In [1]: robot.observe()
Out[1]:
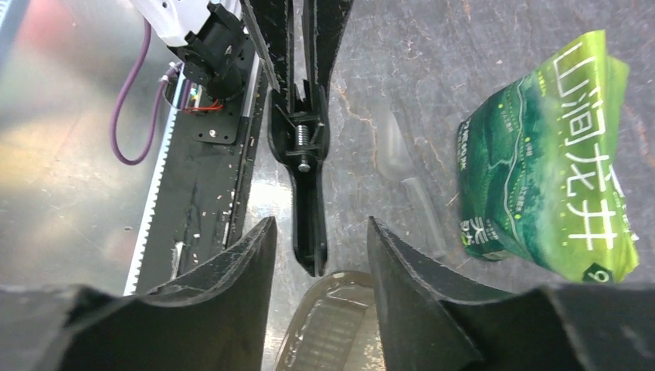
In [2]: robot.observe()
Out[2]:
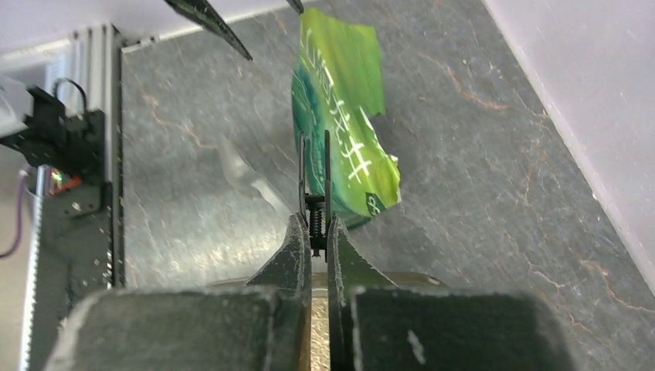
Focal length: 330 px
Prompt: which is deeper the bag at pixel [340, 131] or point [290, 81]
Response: point [290, 81]

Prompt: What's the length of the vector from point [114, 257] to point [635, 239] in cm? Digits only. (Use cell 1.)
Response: 74.2

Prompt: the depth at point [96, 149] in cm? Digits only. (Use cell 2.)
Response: 56.9

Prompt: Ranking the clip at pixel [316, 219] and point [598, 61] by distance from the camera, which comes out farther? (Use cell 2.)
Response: point [598, 61]

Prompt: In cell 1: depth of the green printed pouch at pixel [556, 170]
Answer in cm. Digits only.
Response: 32.5

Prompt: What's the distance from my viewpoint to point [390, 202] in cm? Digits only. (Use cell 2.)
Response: 31.6

